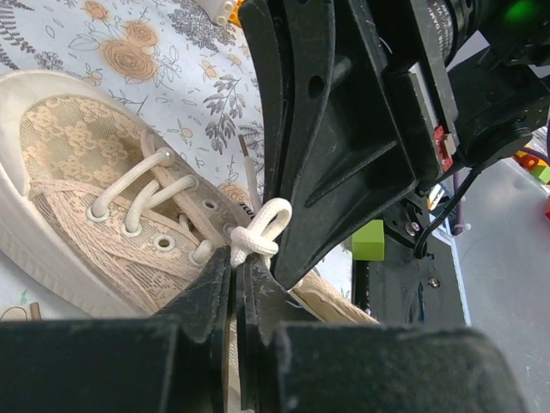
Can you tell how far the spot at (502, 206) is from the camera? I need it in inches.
Approx. 22.6 in.
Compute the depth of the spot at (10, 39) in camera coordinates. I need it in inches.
Approx. 9.2 in.
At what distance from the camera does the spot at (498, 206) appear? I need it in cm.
Approx. 56.8 cm.
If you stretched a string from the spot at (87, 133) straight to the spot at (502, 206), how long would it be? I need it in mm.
Approx. 586 mm.
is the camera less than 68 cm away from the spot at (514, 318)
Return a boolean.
True
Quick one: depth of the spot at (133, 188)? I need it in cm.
Approx. 16.9 cm.
